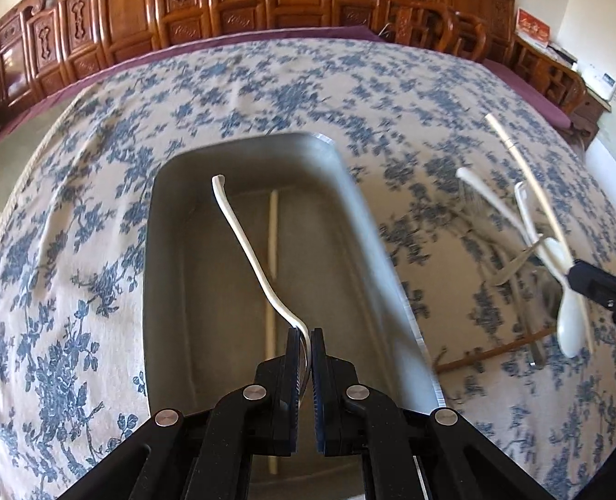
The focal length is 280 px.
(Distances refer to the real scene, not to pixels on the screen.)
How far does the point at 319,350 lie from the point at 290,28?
4.016 feet

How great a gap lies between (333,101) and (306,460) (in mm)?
357

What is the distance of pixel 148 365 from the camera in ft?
0.335

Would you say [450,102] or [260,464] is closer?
[260,464]

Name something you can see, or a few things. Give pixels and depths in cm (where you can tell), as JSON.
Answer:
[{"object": "pale chopstick", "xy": [273, 248], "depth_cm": 19.6}, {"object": "grey metal tray", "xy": [380, 248], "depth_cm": 13.7}, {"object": "white fork", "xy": [242, 239]}]

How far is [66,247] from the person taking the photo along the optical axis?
19.3 centimetres

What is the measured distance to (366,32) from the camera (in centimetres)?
86.2

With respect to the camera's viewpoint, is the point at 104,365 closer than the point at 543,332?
Yes

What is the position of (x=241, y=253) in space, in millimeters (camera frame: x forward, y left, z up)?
(194, 46, -2)

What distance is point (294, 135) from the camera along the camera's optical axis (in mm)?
185

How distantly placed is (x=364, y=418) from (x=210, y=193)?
0.190m

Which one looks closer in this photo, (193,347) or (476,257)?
(193,347)

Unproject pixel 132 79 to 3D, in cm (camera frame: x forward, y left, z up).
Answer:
(39.0, 33.2, 33.2)

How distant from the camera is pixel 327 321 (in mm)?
172

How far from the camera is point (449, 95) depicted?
37.1cm

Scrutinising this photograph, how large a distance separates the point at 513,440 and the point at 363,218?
18.9 cm

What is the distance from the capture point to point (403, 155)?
10.40 inches

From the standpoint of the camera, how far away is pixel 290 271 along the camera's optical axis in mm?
188
